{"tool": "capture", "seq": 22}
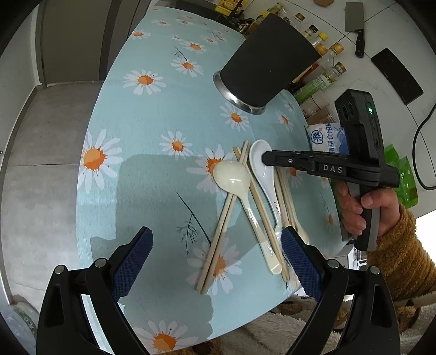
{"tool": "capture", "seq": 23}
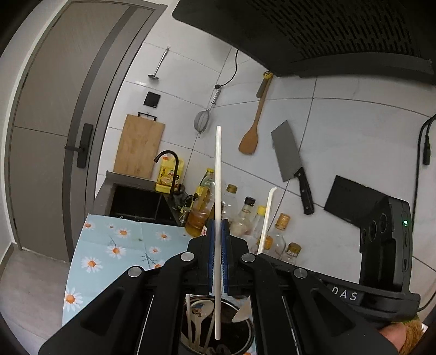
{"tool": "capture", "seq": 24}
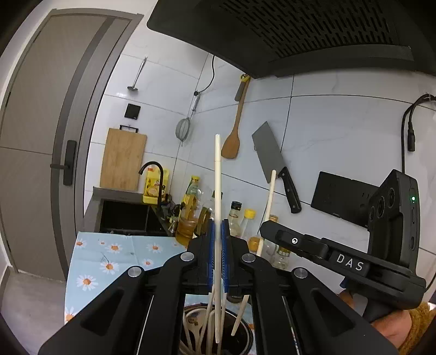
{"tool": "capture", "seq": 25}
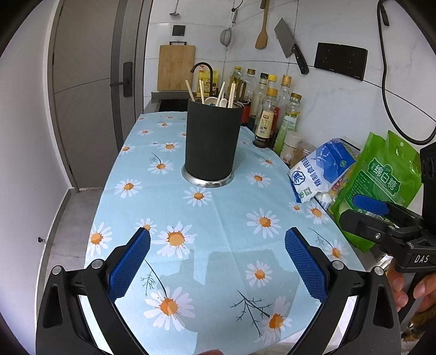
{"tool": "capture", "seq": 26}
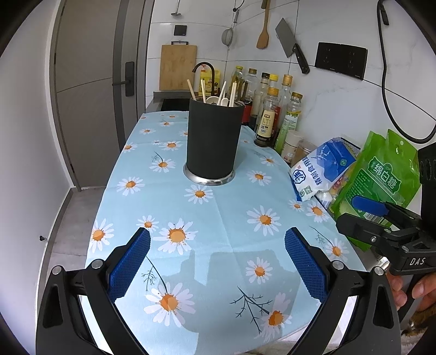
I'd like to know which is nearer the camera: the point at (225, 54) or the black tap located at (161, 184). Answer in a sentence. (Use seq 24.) The point at (225, 54) is nearer the lens.
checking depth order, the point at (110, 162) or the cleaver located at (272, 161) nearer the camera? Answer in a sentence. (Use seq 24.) It looks like the cleaver located at (272, 161) is nearer.
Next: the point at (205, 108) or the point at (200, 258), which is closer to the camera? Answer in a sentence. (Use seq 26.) I'd say the point at (200, 258).
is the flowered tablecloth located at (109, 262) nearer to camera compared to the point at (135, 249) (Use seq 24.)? yes
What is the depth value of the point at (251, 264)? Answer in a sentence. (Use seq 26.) That's 21.9 cm.
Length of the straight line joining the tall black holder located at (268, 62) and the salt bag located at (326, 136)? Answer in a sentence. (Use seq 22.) It's about 25.6 cm.
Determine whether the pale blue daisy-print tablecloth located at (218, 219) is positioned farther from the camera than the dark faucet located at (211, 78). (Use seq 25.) no
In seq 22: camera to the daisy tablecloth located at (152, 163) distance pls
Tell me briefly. Somewhere near 15.7 cm.
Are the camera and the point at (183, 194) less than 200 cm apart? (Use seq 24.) yes
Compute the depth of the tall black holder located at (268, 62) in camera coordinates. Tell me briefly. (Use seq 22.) Looks like 18.9 cm.
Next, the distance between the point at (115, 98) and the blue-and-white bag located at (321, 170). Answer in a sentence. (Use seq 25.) It's about 138.8 cm.
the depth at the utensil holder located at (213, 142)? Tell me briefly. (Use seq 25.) Approximately 29.6 cm.
